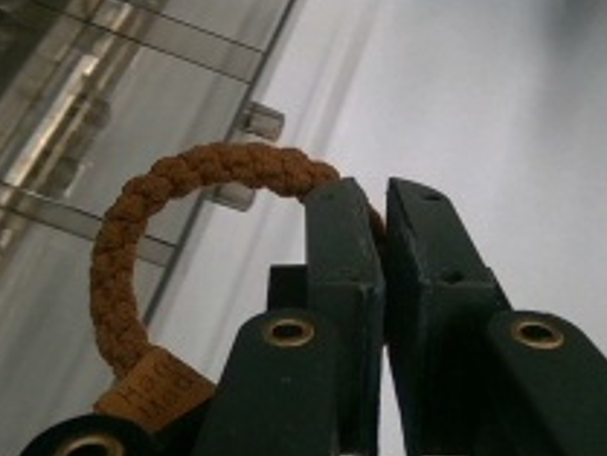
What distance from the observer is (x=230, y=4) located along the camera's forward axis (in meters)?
0.27

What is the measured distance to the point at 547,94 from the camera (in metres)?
0.28

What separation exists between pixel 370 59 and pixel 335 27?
0.073 ft

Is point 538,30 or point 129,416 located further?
point 538,30

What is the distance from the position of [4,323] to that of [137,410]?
0.471ft

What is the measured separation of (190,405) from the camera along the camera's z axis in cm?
8.3

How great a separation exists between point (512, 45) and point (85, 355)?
22.2cm

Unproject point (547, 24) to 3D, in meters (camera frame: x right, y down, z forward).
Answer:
(0.117, -0.097, 0.293)

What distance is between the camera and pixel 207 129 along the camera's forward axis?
24.5 cm

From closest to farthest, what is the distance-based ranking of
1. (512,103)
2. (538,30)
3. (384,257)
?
(384,257) → (512,103) → (538,30)

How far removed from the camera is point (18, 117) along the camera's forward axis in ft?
0.62

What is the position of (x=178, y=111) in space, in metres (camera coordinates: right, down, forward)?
(-0.049, -0.046, 0.246)

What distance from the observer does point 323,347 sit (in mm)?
68

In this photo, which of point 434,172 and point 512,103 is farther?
point 512,103

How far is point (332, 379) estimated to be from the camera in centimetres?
6.4

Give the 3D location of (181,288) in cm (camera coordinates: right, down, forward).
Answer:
(-4.1, 2.0, 21.7)

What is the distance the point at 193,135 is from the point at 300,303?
0.17m

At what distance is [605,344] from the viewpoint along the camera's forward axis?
228 mm

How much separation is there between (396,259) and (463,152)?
0.17 metres

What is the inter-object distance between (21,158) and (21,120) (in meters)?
0.01

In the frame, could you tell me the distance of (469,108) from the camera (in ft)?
0.87

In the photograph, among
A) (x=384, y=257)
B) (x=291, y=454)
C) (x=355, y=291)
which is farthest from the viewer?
(x=384, y=257)

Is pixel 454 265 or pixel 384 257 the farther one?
pixel 384 257
